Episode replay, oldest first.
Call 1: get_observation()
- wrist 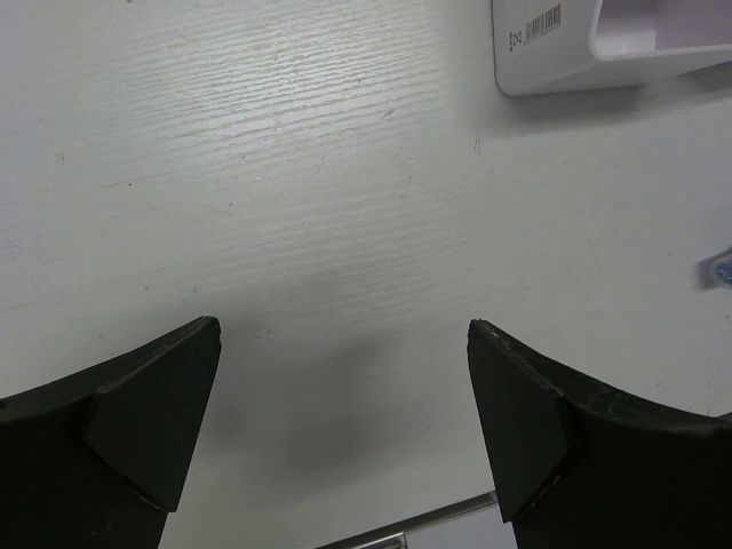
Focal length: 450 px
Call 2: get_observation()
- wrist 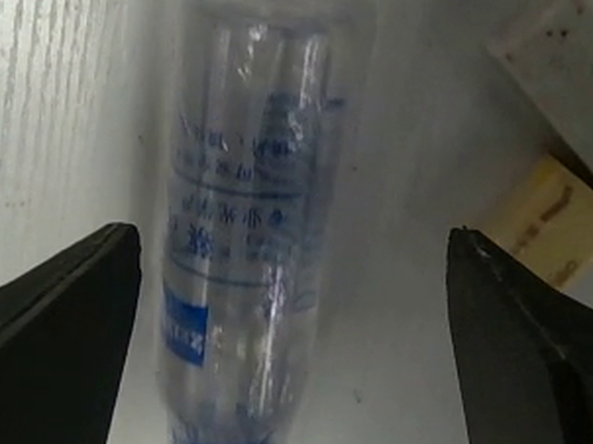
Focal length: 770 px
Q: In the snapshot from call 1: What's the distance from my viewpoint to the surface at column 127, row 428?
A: 9.3 cm
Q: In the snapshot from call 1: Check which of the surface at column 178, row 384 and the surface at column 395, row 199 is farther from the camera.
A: the surface at column 395, row 199
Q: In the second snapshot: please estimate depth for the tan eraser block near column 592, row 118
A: 15.3 cm
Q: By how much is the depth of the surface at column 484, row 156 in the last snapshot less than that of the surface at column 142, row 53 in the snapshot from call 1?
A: 2.9 cm
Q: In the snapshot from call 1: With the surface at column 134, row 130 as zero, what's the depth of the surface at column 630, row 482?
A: -14.2 cm
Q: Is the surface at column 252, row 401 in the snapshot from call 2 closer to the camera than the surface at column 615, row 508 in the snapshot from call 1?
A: no
